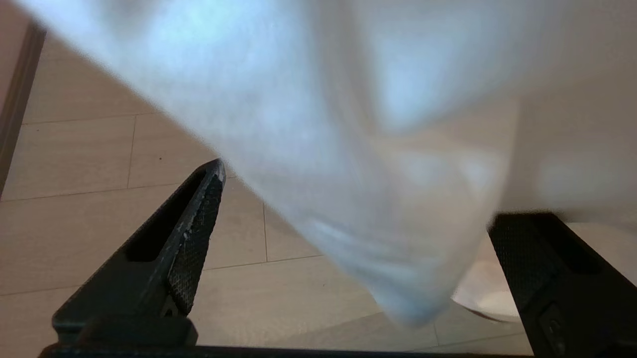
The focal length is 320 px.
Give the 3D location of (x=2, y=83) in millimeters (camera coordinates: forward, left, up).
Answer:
(776, 767, 241)

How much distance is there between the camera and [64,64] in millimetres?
884

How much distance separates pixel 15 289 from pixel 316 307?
610mm

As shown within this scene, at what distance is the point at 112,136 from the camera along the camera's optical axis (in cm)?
79.7

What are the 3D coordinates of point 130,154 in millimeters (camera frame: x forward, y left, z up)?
(778, 459, 69)

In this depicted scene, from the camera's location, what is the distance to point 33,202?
722 millimetres

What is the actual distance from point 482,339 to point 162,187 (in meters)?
0.75

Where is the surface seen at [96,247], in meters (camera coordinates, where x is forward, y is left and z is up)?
(0.687, 0.478, -0.138)

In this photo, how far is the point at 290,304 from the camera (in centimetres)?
64.8

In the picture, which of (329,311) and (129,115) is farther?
(129,115)

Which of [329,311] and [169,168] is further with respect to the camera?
[169,168]

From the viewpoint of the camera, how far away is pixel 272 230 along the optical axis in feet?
2.33

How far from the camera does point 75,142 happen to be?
0.79 meters

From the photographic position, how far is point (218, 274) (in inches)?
26.50

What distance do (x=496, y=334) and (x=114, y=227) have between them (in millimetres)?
822

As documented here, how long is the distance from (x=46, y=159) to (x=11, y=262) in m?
0.25

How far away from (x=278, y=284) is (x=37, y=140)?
2.291 feet

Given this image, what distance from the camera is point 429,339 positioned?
2.011 feet

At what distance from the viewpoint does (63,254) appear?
2.225 ft

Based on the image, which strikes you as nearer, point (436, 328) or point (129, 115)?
point (436, 328)

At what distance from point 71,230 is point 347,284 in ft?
2.00
